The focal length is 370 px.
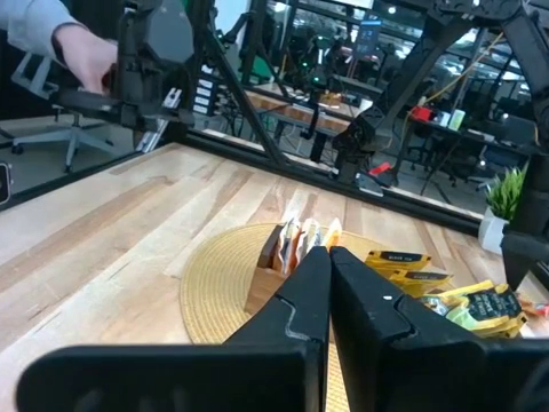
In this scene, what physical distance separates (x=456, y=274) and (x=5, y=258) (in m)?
0.557

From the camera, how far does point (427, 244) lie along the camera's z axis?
2.052ft

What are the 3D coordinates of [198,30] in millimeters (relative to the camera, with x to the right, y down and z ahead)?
(-140, -326, 699)

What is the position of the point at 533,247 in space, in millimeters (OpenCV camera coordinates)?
(330, 53, 448)

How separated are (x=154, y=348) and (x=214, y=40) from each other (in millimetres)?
750

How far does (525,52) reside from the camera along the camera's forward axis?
0.489m

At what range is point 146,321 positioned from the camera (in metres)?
0.319

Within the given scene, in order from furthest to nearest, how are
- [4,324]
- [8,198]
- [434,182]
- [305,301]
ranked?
[434,182]
[8,198]
[4,324]
[305,301]

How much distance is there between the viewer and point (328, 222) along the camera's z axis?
0.603m

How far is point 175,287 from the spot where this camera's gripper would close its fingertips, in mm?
288

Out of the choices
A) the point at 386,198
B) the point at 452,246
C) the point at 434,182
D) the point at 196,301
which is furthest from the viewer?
the point at 434,182

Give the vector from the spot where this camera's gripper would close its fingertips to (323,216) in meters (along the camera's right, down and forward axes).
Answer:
(0.064, 0.000, 0.514)

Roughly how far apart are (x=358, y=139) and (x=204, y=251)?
40.8cm

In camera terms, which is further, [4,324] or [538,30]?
[538,30]

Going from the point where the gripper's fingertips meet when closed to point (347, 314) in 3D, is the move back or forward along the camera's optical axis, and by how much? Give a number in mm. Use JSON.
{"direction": "back", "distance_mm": 28}

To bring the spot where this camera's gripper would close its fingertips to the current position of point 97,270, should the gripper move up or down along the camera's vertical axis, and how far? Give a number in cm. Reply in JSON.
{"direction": "down", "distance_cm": 4.3}

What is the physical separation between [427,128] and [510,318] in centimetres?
409.3

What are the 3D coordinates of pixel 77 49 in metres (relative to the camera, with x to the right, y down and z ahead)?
(-0.210, -0.167, 0.410)

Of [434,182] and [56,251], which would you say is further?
[434,182]

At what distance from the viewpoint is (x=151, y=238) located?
1.424 ft

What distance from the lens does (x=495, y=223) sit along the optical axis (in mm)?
644

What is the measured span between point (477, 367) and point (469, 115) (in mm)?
4425

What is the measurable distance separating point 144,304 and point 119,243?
104mm

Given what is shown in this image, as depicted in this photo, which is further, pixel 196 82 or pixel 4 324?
pixel 196 82

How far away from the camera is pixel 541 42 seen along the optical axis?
47.7cm

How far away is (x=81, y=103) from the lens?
38.2 cm

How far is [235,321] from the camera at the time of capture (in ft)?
1.127
